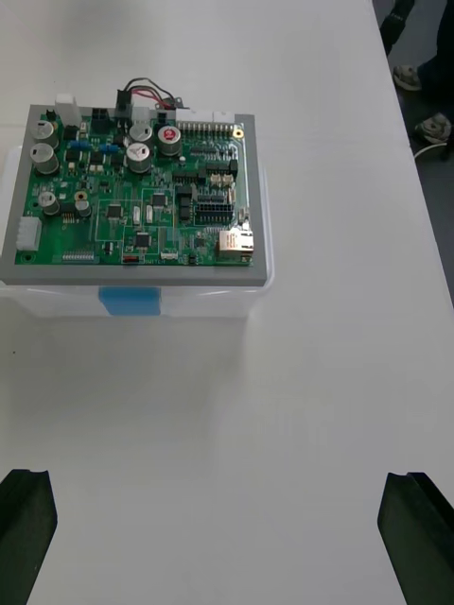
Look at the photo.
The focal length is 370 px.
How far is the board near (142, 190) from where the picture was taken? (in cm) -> I'd say 29.1 centimeters.
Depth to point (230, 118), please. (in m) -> I'd say 0.314 meters.
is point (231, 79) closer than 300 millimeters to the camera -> No.
